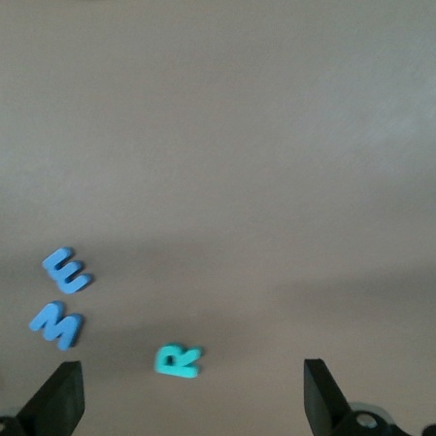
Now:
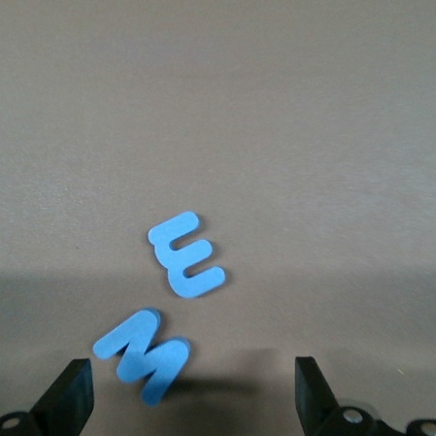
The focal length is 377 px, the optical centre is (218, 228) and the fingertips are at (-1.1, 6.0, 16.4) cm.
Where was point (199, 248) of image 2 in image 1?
[71, 266]
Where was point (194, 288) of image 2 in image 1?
[73, 288]
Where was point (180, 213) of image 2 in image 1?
[55, 250]
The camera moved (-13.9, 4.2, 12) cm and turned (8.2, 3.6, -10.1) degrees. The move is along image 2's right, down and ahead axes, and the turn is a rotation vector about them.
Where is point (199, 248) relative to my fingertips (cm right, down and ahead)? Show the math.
In image 1: (71, 266)
Lens distortion: small
Corrected for the turn = (71, 266) rotated by (-8.2, -3.6, 10.1) degrees = (30, 293)
Disparity in x = 30 - 199 = -169 px
Pixels from centre = 30 - 218 = -188 px
Depth = (focal length · move right - pixels from centre · move ahead) / disparity = (377 · (-13.9) - (-188) · 12) / (-169) = (-5240.3 - (-2256)) / (-169) = -2984.3 / (-169) = 17.7 cm
Right of the camera = (x - centre x) · depth / focal length = (199 - 218) · 17.7 / 377 = -0.9 cm
Down from the camera = (y - centre y) · depth / focal length = (248 - 228) · 17.7 / 377 = 0.9 cm
From the fingertips = (right, down, depth) - fingertips = (-0.9, 0.9, 17.7) - (-1.1, 6.0, 16.4) = (0.2, -5.1, 1.3) cm
If I closed now, would that point be between the fingertips? no
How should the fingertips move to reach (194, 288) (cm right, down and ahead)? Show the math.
In image 1: (73, 288)
Lens distortion: small
Corrected for the turn = (73, 288) rotated by (-8.2, -3.6, 10.1) degrees = (27, 317)
Disparity in x = 27 - 194 = -167 px
Pixels from centre = 27 - 218 = -191 px
Depth = (focal length · move right - pixels from centre · move ahead) / disparity = (377 · (-13.9) - (-191) · 12) / (-167) = (-5240.3 - (-2292)) / (-167) = -2948.3 / (-167) = 17.7 cm
Right of the camera = (x - centre x) · depth / focal length = (194 - 218) · 17.7 / 377 = -1.1 cm
Down from the camera = (y - centre y) · depth / focal length = (288 - 228) · 17.7 / 377 = 2.8 cm
From the fingertips = (right, down, depth) - fingertips = (-1.1, 2.8, 17.7) - (-1.1, 6.0, 16.4) = (0.0, -3.2, 1.3) cm
If I closed now, would that point be between the fingertips? no
